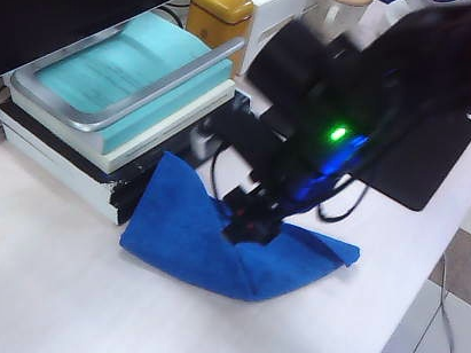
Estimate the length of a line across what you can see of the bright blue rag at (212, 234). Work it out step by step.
Physical span ≈ 22.0 cm
Opposite edges: (141, 199), (308, 282)
Span in pixels = sqrt((308 - 141)^2 + (282 - 199)^2) = 186 px
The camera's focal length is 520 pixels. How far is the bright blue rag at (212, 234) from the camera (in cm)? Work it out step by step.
Distance from the camera = focal length * physical span / span in pixels = 520 * 22.0 / 186 = 61.5 cm
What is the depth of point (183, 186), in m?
0.652
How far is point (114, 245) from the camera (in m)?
0.613
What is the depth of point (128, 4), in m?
0.588
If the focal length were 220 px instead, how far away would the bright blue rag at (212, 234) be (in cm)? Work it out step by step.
Distance from the camera = focal length * physical span / span in pixels = 220 * 22.0 / 186 = 26.0 cm
